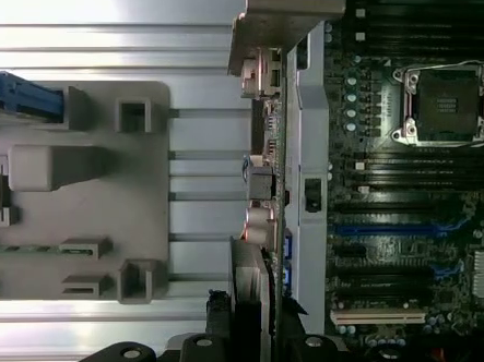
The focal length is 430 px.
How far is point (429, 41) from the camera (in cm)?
38.9
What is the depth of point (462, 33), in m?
0.39
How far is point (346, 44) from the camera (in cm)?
38.7
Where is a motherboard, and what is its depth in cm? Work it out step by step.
Pixel: (455, 201)
Edges: (453, 10), (453, 334)
Size in the image = 334 − 10 = 324 px
Physical size ≈ 30.4 cm
Distance from the camera = focal length × physical size ÷ size in the image = 430 × 30.4 ÷ 324 = 40.3 cm
